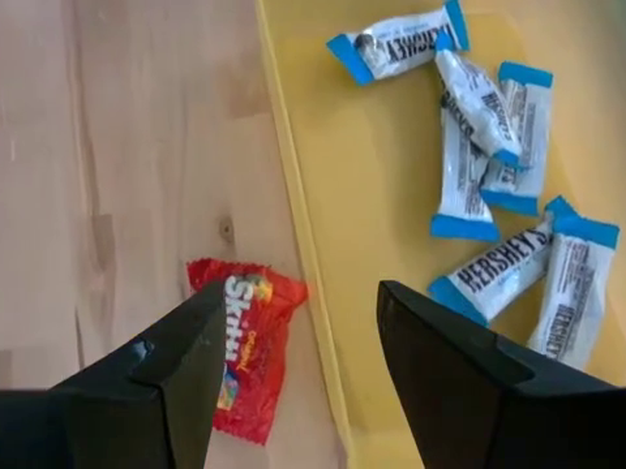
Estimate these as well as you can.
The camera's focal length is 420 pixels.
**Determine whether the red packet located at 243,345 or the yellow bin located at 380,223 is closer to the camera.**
the red packet

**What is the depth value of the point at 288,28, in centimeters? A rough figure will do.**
approx. 26cm

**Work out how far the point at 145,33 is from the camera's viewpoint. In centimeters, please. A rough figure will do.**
approx. 25cm

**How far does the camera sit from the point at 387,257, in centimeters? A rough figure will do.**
approx. 24cm

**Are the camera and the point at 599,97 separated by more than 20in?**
no

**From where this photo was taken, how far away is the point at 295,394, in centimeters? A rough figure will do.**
approx. 22cm

